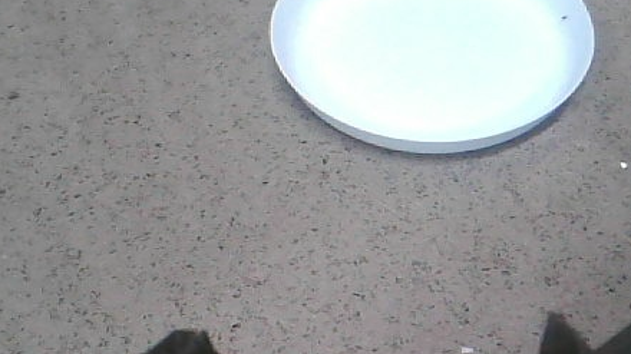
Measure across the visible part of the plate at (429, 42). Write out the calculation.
Real size ≈ 18.1 cm
Edges: (271, 42), (592, 42)
Apparent size = 592 - 271 = 321 px
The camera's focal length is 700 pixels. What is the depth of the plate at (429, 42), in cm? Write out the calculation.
Distance = focal length · real size / apparent size = 700 · 18.1 / 321 = 39.5 cm
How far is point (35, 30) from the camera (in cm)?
43.4
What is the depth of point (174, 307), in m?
0.318
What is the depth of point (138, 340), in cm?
30.9
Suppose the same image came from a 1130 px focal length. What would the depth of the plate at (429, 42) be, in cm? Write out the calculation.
Distance = focal length · real size / apparent size = 1130 · 18.1 / 321 = 63.7 cm
